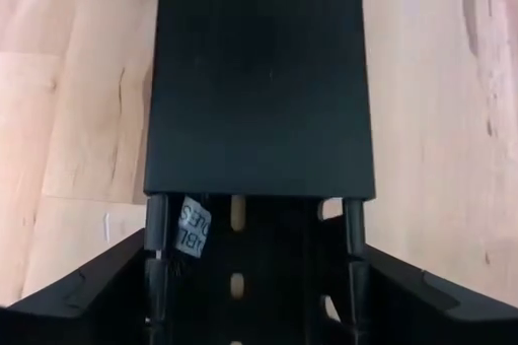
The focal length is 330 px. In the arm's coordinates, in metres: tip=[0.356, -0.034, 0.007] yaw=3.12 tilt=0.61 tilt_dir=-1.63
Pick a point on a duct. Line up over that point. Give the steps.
Duct: at (259, 96)
Going straight down, the gripper lands at: (241, 242)
Gap right in the image ≈ 0.001 m
Gap up in the image ≈ 0.032 m
Image right, in the arm's axes = (cos(yaw), sin(yaw)) = (cos(3.12), sin(3.12)) = (-1.000, 0.022)
Image up, in the arm's axes = (-sin(yaw), cos(yaw)) = (-0.022, -1.000)
Move = gap right · image right + gap up · image up = 0.001 · (-1.000, 0.022) + 0.032 · (-0.022, -1.000) = (-0.002, -0.032) m
New position = tip + move = (0.356, -0.034) + (-0.002, -0.032) = (0.354, -0.066) m
Distance to move = √((-0.002)² + (-0.032)²) = 0.032 m
Lined up already (within 0.02 m)? 0.032 ≥ 0.02, so no
